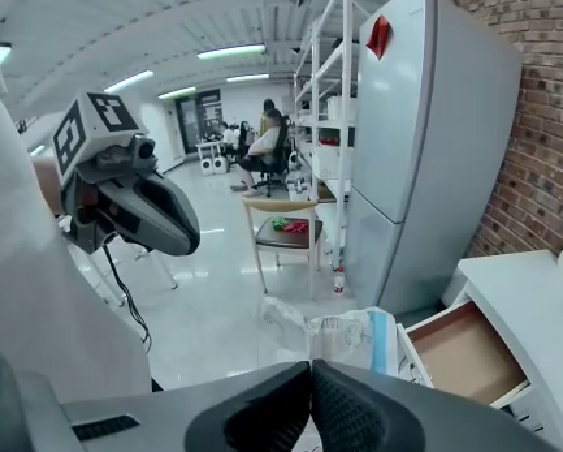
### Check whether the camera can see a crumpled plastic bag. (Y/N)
Y.

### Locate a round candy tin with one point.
I can't spot any round candy tin.

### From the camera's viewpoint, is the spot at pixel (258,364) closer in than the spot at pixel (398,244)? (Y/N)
N.

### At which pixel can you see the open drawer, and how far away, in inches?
(463,354), 14.9 inches

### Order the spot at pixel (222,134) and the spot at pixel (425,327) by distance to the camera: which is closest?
The spot at pixel (425,327).

